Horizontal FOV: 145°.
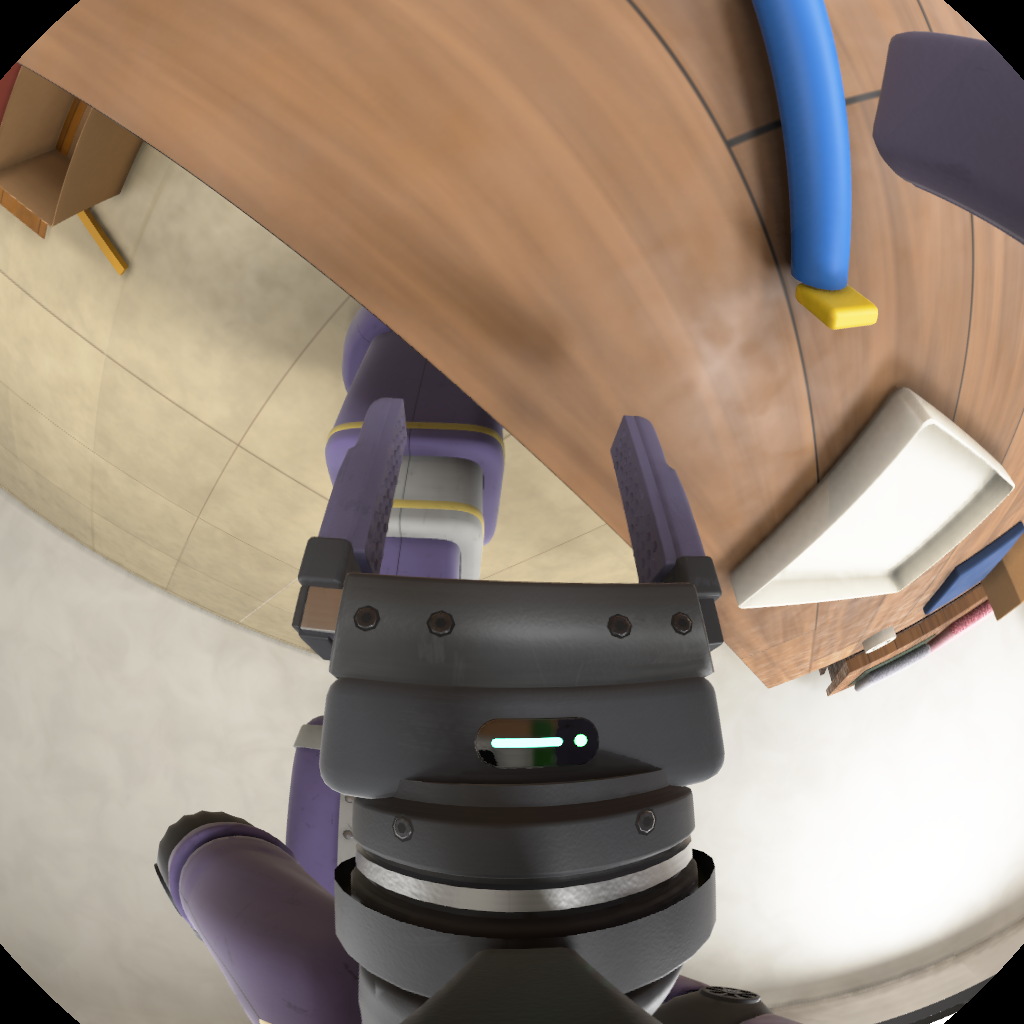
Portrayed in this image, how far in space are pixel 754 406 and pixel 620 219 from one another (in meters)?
0.106

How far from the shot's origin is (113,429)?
965mm

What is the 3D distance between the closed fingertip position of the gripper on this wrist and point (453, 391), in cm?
48.3

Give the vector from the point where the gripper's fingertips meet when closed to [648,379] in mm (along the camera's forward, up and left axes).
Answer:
(21, 24, -54)

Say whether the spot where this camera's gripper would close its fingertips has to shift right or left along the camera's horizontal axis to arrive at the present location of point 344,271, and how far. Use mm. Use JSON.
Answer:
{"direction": "left", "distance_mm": 55}

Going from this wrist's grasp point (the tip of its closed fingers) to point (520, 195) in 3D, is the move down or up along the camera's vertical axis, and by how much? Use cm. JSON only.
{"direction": "up", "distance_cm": 6.5}

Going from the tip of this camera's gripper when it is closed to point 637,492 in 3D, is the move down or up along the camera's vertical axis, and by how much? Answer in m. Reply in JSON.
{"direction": "down", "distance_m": 0.023}

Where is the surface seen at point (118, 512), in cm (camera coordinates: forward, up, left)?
(133.4, -0.2, 196.6)

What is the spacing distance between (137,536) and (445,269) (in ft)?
7.956

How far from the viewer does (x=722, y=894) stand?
5.439 ft

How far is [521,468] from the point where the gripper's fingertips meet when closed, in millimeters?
1169

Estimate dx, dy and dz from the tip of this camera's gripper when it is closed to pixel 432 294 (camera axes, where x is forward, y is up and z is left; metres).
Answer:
(-0.009, 0.043, 0.027)

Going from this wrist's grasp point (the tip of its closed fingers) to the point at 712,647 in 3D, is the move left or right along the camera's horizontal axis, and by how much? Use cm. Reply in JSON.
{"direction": "right", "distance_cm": 4.5}

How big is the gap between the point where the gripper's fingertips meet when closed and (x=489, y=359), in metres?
0.032

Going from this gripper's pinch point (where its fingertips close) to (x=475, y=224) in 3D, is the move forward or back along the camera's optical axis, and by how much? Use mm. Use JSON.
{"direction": "back", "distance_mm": 27}

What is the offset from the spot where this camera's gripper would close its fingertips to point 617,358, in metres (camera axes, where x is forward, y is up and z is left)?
(0.014, 0.029, -0.039)

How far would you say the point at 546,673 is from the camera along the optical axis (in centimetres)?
6.2

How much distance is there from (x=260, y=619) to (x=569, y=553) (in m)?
2.081

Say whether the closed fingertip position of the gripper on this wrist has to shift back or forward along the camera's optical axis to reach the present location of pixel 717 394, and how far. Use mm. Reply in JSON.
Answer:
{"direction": "forward", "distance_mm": 26}

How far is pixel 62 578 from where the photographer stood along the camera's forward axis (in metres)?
1.353
